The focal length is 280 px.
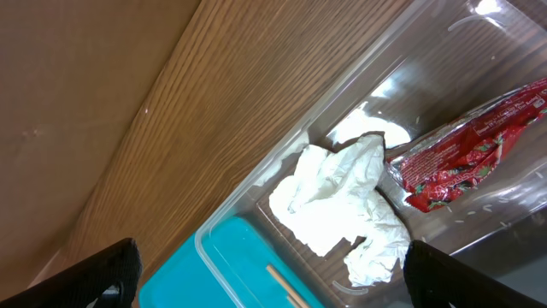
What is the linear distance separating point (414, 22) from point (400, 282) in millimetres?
243

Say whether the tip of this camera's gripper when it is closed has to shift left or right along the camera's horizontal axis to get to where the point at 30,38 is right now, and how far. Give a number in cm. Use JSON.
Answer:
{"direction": "left", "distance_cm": 18.6}

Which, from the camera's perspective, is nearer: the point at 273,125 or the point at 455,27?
the point at 455,27

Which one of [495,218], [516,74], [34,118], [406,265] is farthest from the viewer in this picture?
[34,118]

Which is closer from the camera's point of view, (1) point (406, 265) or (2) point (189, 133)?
(1) point (406, 265)

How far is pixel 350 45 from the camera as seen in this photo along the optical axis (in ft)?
0.82

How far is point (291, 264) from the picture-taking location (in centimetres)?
33.1

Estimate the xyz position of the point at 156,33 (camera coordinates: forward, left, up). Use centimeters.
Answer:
(30.2, 12.5, 13.1)

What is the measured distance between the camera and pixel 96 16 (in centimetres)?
23.7

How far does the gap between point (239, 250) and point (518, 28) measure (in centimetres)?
34.5

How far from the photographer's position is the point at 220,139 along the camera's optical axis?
13.24 inches

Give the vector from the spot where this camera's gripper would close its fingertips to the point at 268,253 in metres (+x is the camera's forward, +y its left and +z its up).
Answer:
(0.242, 0.002, -0.088)

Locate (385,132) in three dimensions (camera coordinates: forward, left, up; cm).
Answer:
(25.4, -10.6, 1.9)

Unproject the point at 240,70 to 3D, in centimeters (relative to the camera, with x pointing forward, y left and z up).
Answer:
(30.4, 3.3, 9.0)

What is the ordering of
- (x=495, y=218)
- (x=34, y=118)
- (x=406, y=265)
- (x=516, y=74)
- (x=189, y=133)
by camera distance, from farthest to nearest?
(x=189, y=133), (x=34, y=118), (x=495, y=218), (x=516, y=74), (x=406, y=265)

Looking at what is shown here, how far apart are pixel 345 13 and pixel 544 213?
0.754 ft

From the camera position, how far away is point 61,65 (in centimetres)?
24.9

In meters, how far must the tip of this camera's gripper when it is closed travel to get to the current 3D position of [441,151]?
0.18

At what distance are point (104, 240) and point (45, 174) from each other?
0.631 feet

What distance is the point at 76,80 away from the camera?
0.898ft

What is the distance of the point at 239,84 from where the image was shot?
308 mm

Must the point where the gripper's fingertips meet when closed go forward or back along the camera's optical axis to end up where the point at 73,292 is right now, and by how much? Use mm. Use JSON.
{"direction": "back", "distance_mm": 30}

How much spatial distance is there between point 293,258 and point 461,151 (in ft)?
0.69

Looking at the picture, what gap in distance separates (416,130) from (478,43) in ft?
0.26

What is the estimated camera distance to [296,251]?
32.3 cm

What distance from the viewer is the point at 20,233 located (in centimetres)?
42.0

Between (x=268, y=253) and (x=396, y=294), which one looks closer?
(x=396, y=294)
